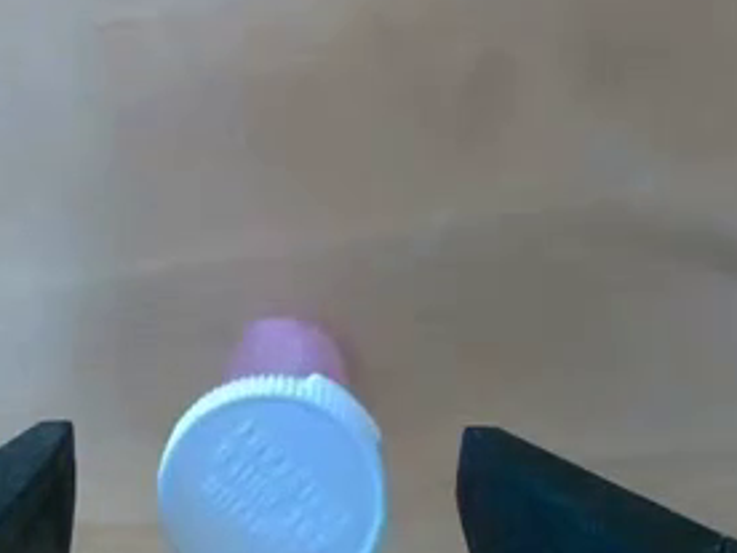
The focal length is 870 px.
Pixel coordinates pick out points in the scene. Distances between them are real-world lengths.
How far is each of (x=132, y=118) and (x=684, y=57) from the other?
0.10 m

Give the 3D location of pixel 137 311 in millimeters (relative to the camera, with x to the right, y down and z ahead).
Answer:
(-46, 7, 168)

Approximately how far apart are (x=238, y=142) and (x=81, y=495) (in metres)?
0.08

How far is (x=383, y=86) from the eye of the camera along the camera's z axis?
163 millimetres

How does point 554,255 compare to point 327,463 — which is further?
point 554,255

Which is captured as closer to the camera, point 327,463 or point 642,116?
point 327,463

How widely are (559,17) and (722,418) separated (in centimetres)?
7.9

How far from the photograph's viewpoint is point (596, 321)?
171 mm

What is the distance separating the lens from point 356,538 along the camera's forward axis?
10.2 cm

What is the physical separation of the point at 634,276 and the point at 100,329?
4.00 inches

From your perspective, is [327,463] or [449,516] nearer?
[327,463]

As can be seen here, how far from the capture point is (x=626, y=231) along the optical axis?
16.8 cm

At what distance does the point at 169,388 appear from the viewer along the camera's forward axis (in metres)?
0.17

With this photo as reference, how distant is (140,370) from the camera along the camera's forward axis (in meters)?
0.17

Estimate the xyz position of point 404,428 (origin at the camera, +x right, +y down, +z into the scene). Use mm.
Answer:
(6, 30, 173)

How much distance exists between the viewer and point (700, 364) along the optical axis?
172mm

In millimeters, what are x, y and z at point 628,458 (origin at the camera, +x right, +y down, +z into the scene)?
(48, 35, 175)

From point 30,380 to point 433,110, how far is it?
0.10m

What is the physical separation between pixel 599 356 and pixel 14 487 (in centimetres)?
12.0

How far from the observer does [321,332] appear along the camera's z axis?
168 millimetres

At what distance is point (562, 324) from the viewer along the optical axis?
17.0 cm
